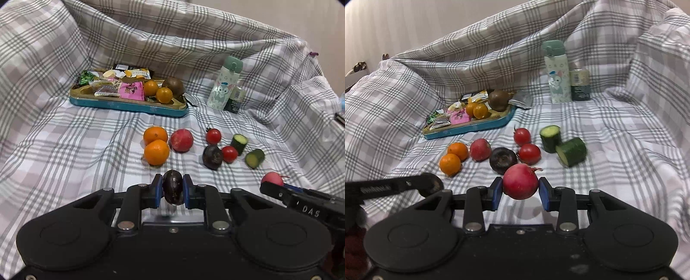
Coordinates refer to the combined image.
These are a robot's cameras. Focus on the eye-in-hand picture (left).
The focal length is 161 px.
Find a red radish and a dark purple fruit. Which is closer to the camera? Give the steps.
Red radish: pixel (181, 140), depth ≈ 28.5 cm
Dark purple fruit: pixel (172, 186), depth ≈ 14.2 cm
Comparison: 14.2 < 28.5
Closer: dark purple fruit
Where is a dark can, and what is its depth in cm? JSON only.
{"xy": [235, 100], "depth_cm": 51.4}
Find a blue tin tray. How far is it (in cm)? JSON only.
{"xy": [129, 106], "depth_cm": 35.5}
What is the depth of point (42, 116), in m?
0.264
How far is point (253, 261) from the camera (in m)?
0.038
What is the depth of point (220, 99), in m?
0.504
